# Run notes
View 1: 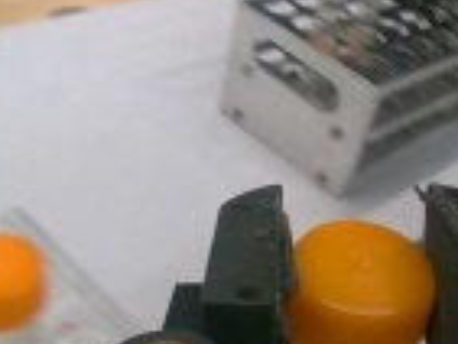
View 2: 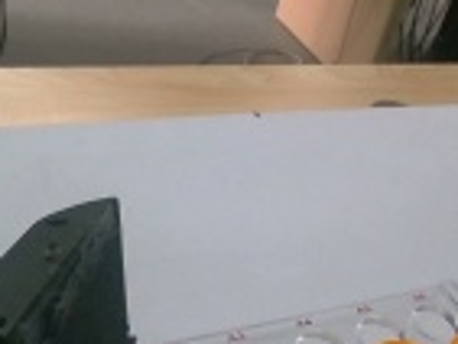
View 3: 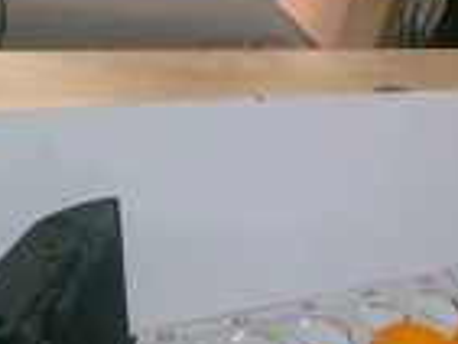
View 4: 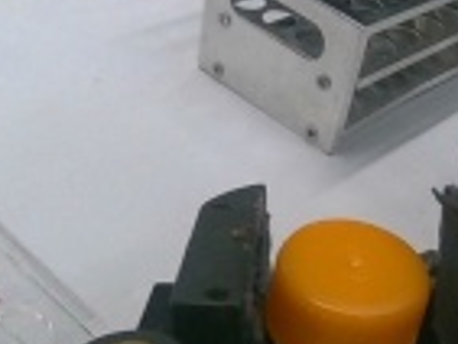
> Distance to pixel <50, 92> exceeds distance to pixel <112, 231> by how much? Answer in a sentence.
Pixel <50, 92> sits deeper in the scene than pixel <112, 231>, by 7.4 cm.
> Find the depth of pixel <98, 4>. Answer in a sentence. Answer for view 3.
The z-distance from the camera to pixel <98, 4> is 219.1 cm.
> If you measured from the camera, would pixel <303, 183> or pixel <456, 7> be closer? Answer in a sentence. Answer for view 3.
Checking pixel <303, 183> against pixel <456, 7>, the one with less depth is pixel <303, 183>.
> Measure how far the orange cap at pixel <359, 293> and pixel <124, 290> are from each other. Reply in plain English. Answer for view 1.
Straight-line distance, the orange cap at pixel <359, 293> to pixel <124, 290>: 23.0 cm.
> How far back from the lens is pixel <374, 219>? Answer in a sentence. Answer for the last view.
The distance between the lens and pixel <374, 219> is 32.8 cm.
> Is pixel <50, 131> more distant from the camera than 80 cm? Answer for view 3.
no
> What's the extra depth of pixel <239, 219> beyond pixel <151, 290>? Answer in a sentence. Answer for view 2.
The extra depth of pixel <239, 219> over pixel <151, 290> is 5.7 cm.
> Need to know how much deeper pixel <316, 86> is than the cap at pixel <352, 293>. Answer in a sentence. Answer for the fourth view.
The depth of pixel <316, 86> exceeds that of the cap at pixel <352, 293> by 26.3 cm.
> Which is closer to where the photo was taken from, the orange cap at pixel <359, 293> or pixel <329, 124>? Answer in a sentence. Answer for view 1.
From the camera's viewpoint, the closer of the orange cap at pixel <359, 293> and pixel <329, 124> is the orange cap at pixel <359, 293>.
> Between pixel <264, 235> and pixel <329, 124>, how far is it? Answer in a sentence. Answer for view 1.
The segment joining pixel <329, 124> and pixel <264, 235> has a length of 28.9 cm.
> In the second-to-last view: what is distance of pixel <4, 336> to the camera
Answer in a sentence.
Pixel <4, 336> sits 6.7 cm from the camera.
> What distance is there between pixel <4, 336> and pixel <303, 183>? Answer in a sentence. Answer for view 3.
Going straight from pixel <4, 336> to pixel <303, 183> covers 33.8 cm.
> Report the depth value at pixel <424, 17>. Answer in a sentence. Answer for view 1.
The picture puts pixel <424, 17> at a depth of 42.6 cm.
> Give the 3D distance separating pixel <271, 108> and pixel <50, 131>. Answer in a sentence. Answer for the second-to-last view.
The direct distance between pixel <271, 108> and pixel <50, 131> works out to 14.3 cm.
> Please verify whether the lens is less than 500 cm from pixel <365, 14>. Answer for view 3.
yes
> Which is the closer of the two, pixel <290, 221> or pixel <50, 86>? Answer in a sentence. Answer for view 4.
Comparing pixel <290, 221> with pixel <50, 86>, the nearer to the camera is pixel <290, 221>.
